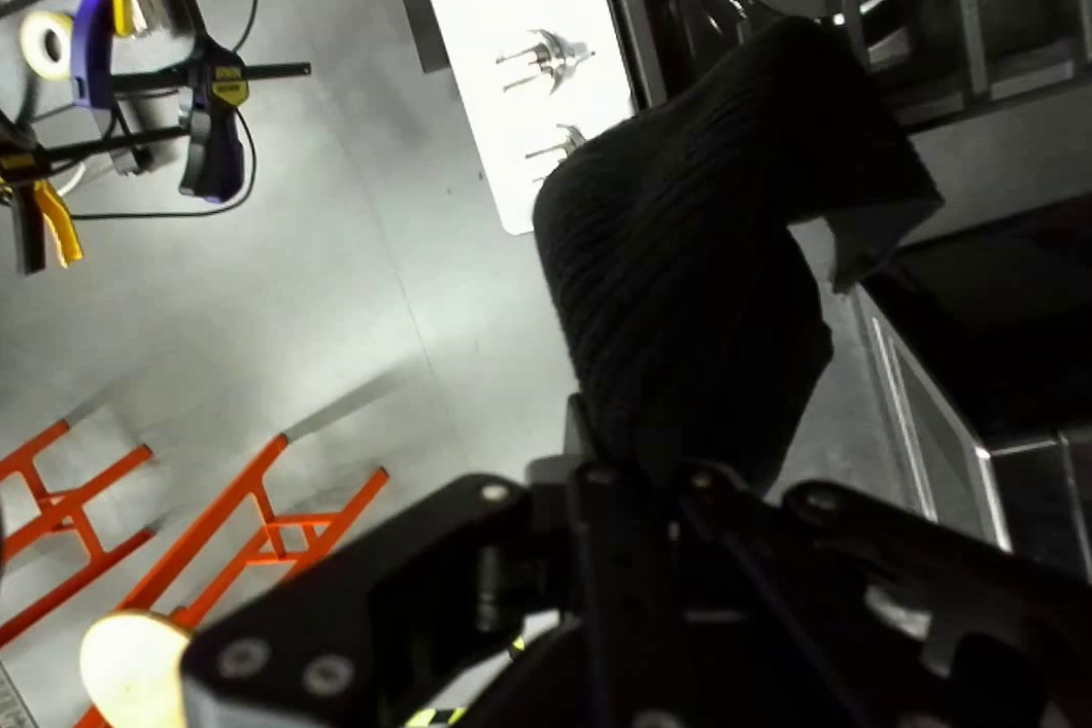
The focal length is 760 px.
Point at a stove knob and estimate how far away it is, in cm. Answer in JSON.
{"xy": [533, 65], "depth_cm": 52.2}
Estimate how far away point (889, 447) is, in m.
0.678
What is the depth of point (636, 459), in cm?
13.8
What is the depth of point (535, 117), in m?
0.571
